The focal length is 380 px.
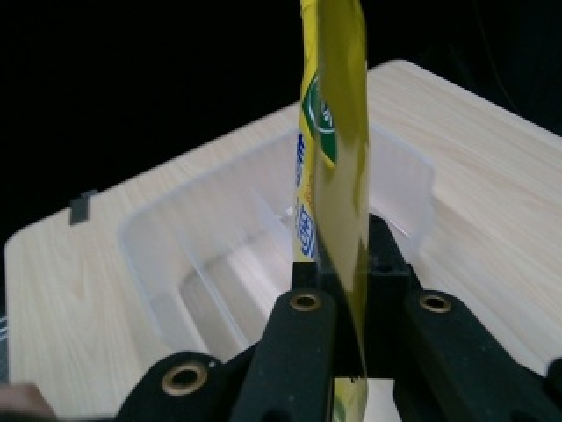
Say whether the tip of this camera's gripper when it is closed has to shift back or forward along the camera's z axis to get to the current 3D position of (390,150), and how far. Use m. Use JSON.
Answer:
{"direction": "forward", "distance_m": 0.220}

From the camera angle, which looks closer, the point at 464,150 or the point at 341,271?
the point at 341,271

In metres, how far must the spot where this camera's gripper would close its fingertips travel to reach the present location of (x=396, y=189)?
0.26

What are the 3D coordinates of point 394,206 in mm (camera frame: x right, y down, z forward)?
(111, -4, 367)

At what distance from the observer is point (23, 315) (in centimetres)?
38.7

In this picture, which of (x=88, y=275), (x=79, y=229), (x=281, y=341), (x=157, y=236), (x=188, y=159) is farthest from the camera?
(x=188, y=159)

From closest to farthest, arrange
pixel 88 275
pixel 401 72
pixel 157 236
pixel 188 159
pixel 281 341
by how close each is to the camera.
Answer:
1. pixel 281 341
2. pixel 157 236
3. pixel 88 275
4. pixel 188 159
5. pixel 401 72

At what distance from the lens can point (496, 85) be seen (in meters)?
1.28

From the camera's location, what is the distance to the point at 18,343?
366 mm

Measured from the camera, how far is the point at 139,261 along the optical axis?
0.32m

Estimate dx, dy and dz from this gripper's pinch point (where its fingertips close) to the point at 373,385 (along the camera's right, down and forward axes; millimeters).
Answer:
(52, 124, 168)

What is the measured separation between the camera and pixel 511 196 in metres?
0.37

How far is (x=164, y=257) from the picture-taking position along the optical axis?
1.159 feet

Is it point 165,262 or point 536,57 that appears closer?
point 165,262

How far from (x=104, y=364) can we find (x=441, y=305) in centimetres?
34.0

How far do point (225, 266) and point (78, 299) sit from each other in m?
0.15

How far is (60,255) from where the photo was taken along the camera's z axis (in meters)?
0.43

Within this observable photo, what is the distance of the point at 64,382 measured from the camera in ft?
1.09

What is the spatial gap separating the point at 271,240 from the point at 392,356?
31.6 cm

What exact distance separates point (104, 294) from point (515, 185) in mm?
431

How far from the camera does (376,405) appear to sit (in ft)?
0.89

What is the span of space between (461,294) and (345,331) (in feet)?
0.92

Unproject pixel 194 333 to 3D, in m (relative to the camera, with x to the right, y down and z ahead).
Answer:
(-0.075, 0.106, 0.338)

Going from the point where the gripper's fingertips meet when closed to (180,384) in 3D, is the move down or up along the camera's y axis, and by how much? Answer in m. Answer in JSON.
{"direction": "down", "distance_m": 0.019}

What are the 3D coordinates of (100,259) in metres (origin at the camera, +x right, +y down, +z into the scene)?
(-0.190, 0.051, 0.418)

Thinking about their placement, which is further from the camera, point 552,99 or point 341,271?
point 552,99

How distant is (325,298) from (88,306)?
371mm
